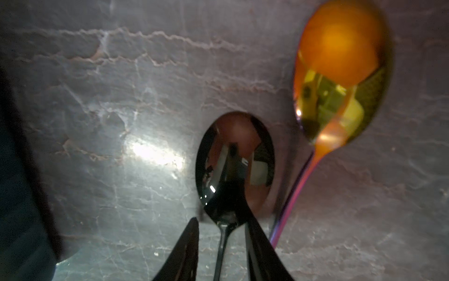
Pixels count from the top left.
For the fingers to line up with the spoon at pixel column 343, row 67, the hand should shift 45 millimetres to the right.
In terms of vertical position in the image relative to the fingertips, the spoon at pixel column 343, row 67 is further up.
